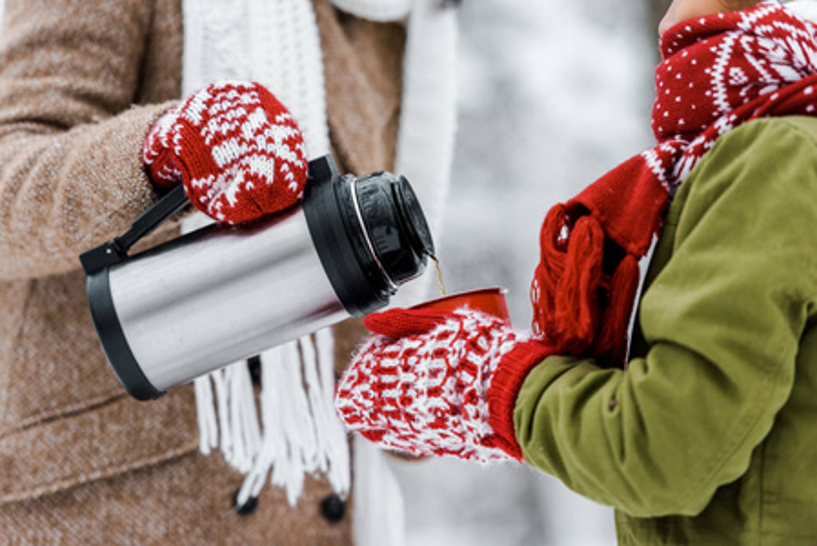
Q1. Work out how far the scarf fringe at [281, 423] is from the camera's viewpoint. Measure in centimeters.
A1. approximately 129.3 centimeters

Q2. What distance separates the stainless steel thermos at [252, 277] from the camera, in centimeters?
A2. approximately 101.1 centimeters

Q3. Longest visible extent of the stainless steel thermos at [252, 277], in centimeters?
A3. approximately 28.5 centimeters

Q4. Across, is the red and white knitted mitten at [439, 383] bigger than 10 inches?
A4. no

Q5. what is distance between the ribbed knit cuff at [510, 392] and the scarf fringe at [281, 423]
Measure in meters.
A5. approximately 0.465 meters

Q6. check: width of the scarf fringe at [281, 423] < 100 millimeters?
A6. no

